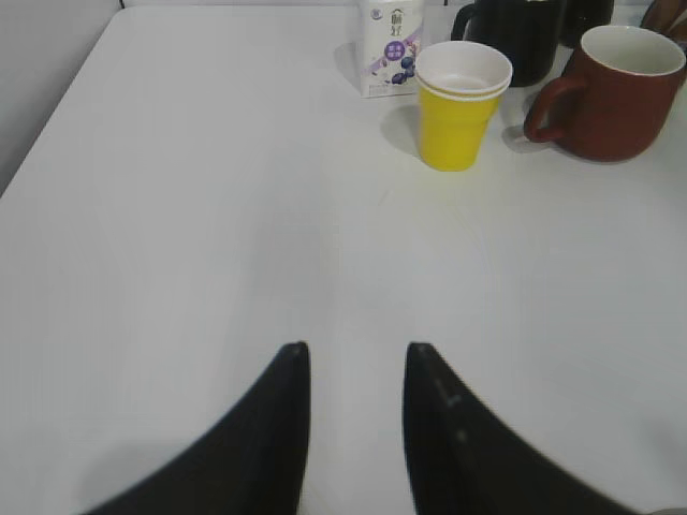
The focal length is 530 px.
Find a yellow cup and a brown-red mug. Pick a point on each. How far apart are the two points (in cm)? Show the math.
Yellow cup: pixel (462, 106), depth: about 39.2 cm
Brown-red mug: pixel (612, 91), depth: about 40.0 cm
Difference in the image plane: about 11.5 cm
Depth difference = 40.0 - 39.2 = 0.8 cm
Total distance = sqrt(difference in the image plane^2 + depth difference^2) = sqrt(11.5^2 + 0.8^2) = 11.5 cm
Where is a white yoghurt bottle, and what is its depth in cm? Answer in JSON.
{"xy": [389, 48], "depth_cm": 47.8}
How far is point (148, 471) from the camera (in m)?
0.28
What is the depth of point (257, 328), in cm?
33.6
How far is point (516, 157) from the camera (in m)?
0.45
